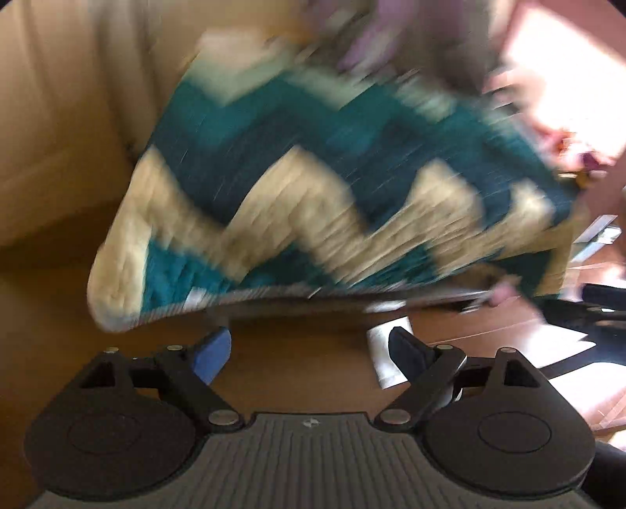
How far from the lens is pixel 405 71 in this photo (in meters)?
0.375

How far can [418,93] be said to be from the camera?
37.6cm

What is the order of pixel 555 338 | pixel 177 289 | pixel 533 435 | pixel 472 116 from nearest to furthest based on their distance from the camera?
pixel 533 435, pixel 177 289, pixel 472 116, pixel 555 338

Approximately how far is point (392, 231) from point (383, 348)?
0.342m

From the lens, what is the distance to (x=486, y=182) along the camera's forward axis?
287 millimetres

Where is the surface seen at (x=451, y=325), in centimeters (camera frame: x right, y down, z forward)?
(31.4, 14.6, 59.9)

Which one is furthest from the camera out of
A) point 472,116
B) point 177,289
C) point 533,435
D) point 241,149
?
point 472,116

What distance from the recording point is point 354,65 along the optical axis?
13.92 inches

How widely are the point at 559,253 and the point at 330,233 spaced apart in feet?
1.318

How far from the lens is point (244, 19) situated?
444 millimetres

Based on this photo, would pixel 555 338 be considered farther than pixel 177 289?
Yes

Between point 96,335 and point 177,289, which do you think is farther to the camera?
point 96,335

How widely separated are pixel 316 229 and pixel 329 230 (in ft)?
0.038

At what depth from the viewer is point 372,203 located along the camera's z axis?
0.251 m

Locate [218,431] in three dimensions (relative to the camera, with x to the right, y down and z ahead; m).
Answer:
(-0.021, 0.038, 0.055)

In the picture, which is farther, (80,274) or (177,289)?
(80,274)

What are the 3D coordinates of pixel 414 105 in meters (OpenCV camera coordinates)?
(0.144, -0.218, 0.355)

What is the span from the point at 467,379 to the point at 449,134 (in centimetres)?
34.5

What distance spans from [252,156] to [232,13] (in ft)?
1.513

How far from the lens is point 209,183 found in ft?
0.755

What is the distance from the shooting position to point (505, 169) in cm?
31.0

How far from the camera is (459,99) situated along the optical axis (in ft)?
1.283

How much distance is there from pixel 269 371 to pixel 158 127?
438mm
